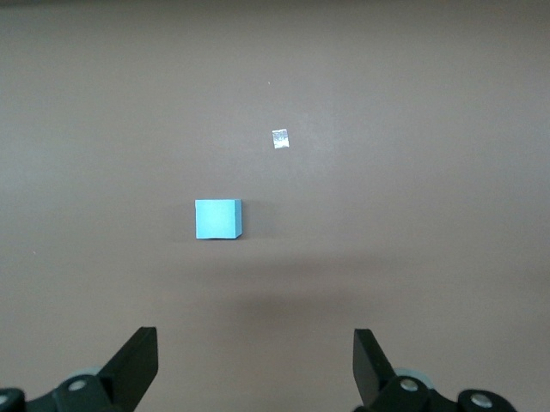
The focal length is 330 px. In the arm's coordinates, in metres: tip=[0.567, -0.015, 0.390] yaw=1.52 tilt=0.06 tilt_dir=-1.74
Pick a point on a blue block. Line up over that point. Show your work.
Blue block: at (218, 215)
Going straight down, the gripper lands at: (285, 227)
Gap right in the image ≈ -0.098 m
Gap up in the image ≈ 0.028 m
Image right, in the arm's axes = (cos(yaw), sin(yaw)) = (cos(1.52), sin(1.52)) = (0.051, 0.999)
Image up, in the arm's axes = (-sin(yaw), cos(yaw)) = (-0.999, 0.051)
Move = gap right × image right + gap up × image up = -0.098 × (0.051, 0.999) + 0.028 × (-0.999, 0.051) = (-0.033, -0.096) m
Target = tip + move = (0.567, -0.015) + (-0.033, -0.096) = (0.534, -0.111) m
Length of the move = √((-0.033)² + (-0.096)²) = 0.102 m
Lined up to begin with (within 0.02 m)? 0.102 ≥ 0.02, so no
